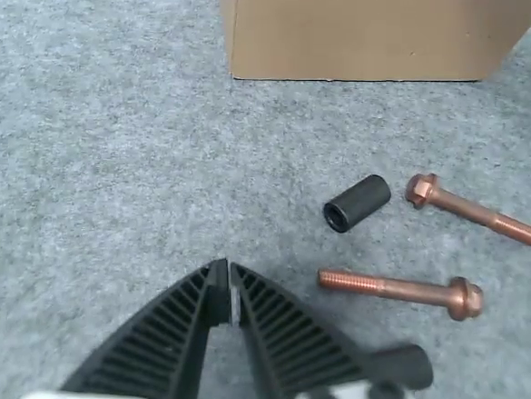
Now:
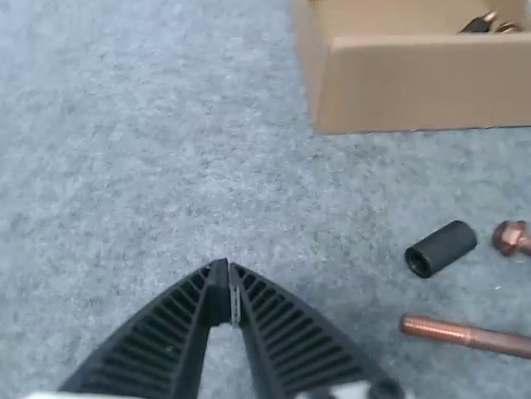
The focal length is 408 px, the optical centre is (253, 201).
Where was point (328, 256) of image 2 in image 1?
[245, 214]
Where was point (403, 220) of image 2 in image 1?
[322, 176]
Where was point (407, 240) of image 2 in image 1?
[325, 195]
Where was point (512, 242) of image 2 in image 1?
[423, 194]
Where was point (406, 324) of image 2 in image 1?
[322, 278]
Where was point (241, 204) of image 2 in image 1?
[154, 161]
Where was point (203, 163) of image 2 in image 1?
[111, 117]
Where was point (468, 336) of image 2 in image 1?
[381, 287]
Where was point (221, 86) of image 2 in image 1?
[131, 34]
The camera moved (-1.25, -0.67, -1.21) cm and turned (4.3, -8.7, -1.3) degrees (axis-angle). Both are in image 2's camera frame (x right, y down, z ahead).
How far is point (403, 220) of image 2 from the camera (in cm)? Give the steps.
Match in image 1: (322, 176)
Lens distortion: small
With the camera's turn undone = (322, 176) rotated by (-4.3, 8.7, 1.3) degrees = (388, 209)
Shift in x = 388 − 403 = -15 px
Pixels from centre = 388 − 253 = 135 px
Depth = (focal length × move right − pixels from centre × move ahead) / shift = (408 × (-1.25) − 135 × (-1.21)) / (-15) = (-510 − (-163.35)) / (-15) = -346.65 / (-15) = 23.1 cm
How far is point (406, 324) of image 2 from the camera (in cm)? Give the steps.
Match in image 1: (322, 278)
Lens distortion: small
With the camera's turn undone = (322, 278) rotated by (-4.3, 8.7, 1.3) degrees = (388, 316)
Shift in x = 388 − 406 = -18 px
Pixels from centre = 388 − 253 = 135 px
Depth = (focal length × move right − pixels from centre × move ahead) / shift = (408 × (-1.25) − 135 × (-1.21)) / (-18) = (-510 − (-163.35)) / (-18) = -346.65 / (-18) = 19.3 cm
